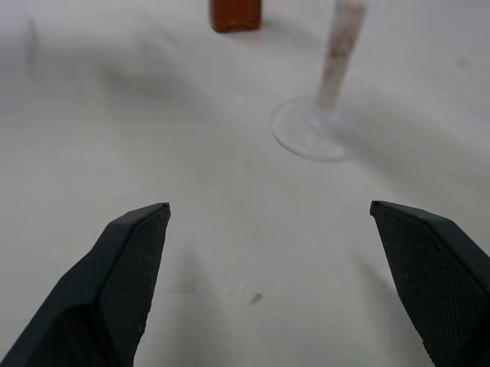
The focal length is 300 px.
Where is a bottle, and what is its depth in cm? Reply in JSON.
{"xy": [232, 15], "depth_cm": 30.7}
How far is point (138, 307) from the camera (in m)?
0.074
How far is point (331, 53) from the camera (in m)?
0.174
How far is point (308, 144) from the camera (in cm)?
20.7
